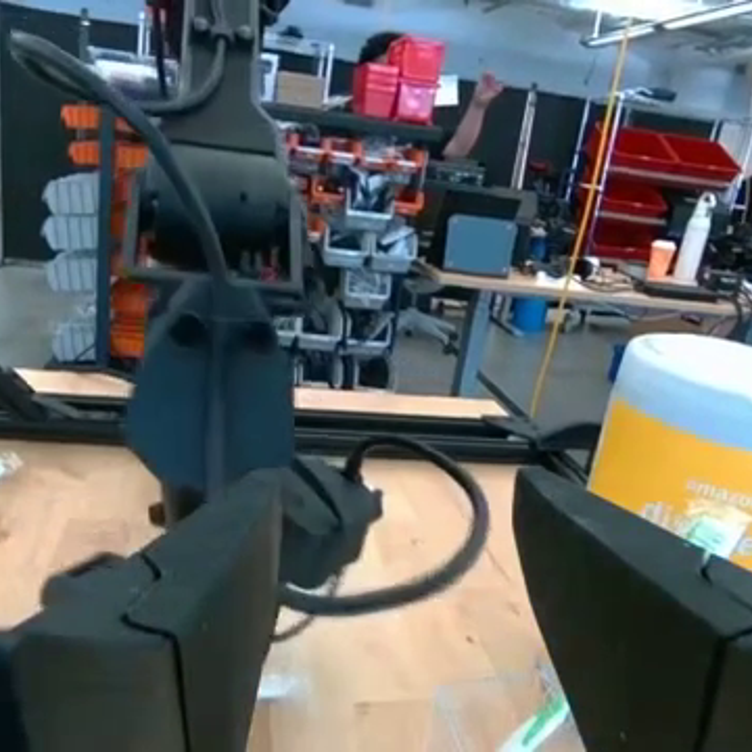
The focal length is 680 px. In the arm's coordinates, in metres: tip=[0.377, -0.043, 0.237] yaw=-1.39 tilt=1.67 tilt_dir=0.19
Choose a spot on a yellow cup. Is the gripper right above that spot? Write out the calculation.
Yellow cup: at (715, 479)
Going straight down, the gripper lands: below the picture
Error right in the picture ≈ 0.172 m
Error up in the picture ≈ 0.182 m
Picture right, in the arm's axes = (cos(yaw), sin(yaw)) = (cos(-1.39), sin(-1.39)) = (0.180, -0.984)
Picture up, in the arm's axes = (-sin(yaw), cos(yaw)) = (0.984, 0.180)
Move = error right × picture right + error up × picture up = 0.172 × (0.180, -0.984) + 0.182 × (0.984, 0.180) = (0.210, -0.136) m
New position = tip + move = (0.377, -0.043) + (0.210, -0.136) = (0.587, -0.179) m
Distance to move = √(0.210² + (-0.136)²) = 0.250 m
Lined up (within 0.02 m)? 0.250 ≥ 0.02, so no
